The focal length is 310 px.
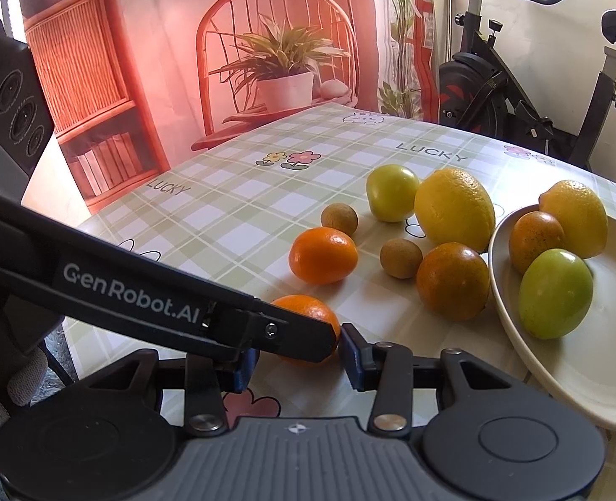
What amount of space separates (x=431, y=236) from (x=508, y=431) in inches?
6.67

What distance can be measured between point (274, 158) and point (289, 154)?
0.019 metres

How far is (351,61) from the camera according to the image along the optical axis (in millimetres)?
702

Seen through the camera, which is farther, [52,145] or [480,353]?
[52,145]

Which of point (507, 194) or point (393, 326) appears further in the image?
point (507, 194)

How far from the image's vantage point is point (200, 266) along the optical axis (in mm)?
240

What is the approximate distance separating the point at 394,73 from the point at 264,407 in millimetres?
1017

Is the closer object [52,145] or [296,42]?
[52,145]

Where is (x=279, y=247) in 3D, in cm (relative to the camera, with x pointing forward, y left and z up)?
(24.4, 2.2, 0.2)

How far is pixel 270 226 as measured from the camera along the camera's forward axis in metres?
0.270

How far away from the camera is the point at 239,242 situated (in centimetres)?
25.8

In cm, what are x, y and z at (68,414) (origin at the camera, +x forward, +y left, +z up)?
(4.6, 5.2, -3.5)

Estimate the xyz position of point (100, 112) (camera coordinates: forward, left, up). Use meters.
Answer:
(0.483, 0.412, 0.279)

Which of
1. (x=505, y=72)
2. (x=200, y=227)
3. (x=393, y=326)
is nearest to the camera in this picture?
(x=393, y=326)

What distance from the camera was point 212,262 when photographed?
0.242 metres

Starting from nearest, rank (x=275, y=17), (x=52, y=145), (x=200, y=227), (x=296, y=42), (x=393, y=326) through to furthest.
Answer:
(x=393, y=326), (x=200, y=227), (x=52, y=145), (x=275, y=17), (x=296, y=42)

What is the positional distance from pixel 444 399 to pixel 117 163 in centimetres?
68.8

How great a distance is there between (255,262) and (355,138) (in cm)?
26.5

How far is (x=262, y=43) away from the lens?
0.585 meters

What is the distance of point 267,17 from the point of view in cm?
55.6

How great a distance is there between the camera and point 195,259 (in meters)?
0.246

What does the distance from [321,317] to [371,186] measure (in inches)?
5.39

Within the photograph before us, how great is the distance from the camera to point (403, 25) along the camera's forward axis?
79.1cm
